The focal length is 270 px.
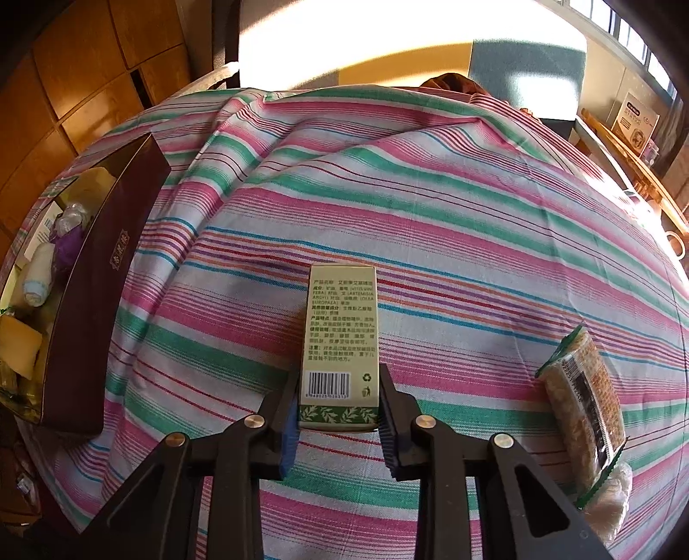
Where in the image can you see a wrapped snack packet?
[581,401]

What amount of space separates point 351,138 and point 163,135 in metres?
0.310

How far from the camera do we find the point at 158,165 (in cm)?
19.4

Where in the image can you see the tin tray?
(93, 309)

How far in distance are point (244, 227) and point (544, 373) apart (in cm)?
20.8

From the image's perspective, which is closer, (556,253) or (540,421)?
(540,421)

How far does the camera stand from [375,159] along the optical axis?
193 mm

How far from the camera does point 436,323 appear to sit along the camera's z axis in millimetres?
139

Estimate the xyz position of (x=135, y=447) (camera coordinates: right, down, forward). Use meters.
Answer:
(-0.117, 0.084, 0.100)

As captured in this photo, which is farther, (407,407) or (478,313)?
(478,313)

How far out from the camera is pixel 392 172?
0.637 ft

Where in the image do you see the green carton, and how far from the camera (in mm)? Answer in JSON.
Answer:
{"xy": [340, 340], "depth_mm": 101}

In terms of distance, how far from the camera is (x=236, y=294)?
0.478 ft

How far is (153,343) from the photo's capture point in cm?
13.0

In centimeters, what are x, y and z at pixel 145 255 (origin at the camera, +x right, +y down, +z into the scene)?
(-14.8, -3.5, 16.1)

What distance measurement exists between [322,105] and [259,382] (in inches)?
11.67

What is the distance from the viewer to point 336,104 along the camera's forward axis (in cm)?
24.3

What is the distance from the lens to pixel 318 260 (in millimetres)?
155

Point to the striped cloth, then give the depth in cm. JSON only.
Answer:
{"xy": [452, 223], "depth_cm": 17.2}

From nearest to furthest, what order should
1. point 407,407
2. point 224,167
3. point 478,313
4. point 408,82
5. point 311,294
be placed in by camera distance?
point 407,407
point 311,294
point 478,313
point 224,167
point 408,82

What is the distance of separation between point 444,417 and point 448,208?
145 millimetres
